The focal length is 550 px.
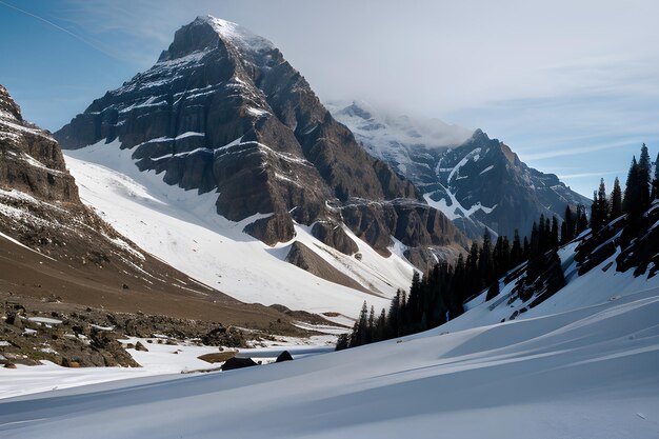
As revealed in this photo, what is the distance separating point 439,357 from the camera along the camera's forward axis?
1562cm

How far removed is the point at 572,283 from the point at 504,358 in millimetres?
33288

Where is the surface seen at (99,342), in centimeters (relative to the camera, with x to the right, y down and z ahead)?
(-1596, 855, 3809)

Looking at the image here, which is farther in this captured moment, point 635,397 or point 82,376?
point 82,376

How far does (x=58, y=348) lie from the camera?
32000 millimetres

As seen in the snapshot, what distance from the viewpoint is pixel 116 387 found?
810 inches

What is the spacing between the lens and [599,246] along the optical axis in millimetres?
46938

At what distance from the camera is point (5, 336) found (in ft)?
98.6

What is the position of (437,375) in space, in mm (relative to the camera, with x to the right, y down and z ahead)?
(2236, 3229, 11375)

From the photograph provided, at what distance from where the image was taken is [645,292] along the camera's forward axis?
60.4ft

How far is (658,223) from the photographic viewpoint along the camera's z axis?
3762 centimetres

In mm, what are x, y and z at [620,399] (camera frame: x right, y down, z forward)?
(4012, 2481, 7566)

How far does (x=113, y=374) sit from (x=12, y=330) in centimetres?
936

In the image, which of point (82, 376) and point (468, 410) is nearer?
point (468, 410)

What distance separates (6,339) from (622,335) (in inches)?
1152

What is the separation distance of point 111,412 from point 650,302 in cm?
1340

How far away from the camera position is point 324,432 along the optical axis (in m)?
8.54

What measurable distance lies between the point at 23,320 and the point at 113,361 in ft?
35.3

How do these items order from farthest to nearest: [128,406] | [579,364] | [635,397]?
[128,406], [579,364], [635,397]

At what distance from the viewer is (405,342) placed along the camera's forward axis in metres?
19.1

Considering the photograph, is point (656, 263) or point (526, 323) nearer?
point (526, 323)

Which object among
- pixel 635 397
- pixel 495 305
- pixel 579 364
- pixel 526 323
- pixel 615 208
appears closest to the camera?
pixel 635 397

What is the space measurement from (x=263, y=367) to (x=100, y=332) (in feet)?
107
